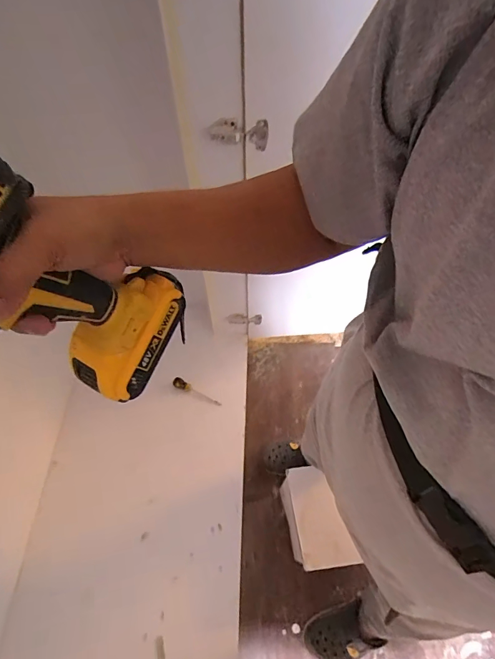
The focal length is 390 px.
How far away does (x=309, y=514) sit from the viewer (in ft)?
2.90

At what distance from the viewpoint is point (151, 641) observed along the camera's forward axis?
95.0 cm

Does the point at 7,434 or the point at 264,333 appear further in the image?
the point at 264,333

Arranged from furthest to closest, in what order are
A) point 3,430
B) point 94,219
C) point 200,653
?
point 3,430, point 200,653, point 94,219

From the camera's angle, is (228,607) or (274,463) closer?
(228,607)

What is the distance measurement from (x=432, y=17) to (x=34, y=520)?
1.29 m

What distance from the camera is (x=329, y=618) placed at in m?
1.04

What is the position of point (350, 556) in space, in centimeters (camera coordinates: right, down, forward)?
(23.0, 50.7, 87.9)

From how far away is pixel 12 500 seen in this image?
1046mm

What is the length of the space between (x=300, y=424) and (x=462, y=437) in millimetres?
1059

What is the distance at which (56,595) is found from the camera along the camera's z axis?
102.1cm

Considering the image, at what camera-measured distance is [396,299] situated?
308 millimetres

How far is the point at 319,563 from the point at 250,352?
71.6cm

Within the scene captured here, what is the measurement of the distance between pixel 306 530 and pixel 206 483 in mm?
366

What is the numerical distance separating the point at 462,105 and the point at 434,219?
0.188 feet

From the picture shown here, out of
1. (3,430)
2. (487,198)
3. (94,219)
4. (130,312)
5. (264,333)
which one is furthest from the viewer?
(264,333)

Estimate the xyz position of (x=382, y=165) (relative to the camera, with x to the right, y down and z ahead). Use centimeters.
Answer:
(8.1, -9.9, 23.1)

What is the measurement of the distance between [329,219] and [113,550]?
1.11 metres

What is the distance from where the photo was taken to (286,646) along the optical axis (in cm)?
99.6

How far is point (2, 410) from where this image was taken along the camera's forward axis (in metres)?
1.03

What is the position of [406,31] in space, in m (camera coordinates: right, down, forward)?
(0.078, -0.146, 0.185)

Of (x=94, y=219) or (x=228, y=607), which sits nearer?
(x=94, y=219)

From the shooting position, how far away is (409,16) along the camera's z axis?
182 mm
